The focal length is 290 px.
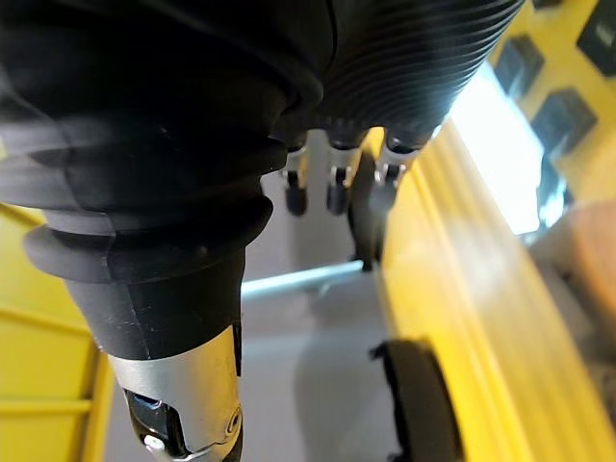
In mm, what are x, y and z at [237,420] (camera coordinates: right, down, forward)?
(-22, 61, 101)

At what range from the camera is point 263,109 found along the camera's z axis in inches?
2.52

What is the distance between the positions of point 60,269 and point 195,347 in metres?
0.04

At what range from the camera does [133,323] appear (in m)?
0.07

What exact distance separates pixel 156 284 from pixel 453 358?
23.3 cm

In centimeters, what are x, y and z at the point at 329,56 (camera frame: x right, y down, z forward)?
(0.7, -4.7, 7.2)

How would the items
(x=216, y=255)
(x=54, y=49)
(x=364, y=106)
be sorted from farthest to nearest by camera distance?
1. (x=364, y=106)
2. (x=216, y=255)
3. (x=54, y=49)

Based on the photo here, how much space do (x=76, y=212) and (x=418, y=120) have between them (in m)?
0.10

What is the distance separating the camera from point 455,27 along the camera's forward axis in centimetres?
6.9

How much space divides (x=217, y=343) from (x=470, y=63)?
107mm

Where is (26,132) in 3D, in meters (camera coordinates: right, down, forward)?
(-0.046, -0.019, 0.048)

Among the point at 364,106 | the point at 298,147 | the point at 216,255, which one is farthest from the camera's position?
the point at 298,147

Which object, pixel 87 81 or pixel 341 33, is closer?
pixel 87 81

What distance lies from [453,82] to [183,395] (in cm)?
12.2

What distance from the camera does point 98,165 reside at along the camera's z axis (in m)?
0.05

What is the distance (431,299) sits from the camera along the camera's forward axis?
221 mm

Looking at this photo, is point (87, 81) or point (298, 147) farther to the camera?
point (298, 147)

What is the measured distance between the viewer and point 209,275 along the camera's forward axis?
0.07m

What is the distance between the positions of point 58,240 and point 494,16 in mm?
115

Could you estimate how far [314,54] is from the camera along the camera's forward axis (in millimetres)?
66

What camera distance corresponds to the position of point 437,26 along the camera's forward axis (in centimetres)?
6.8

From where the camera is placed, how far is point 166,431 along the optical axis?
0.282 feet
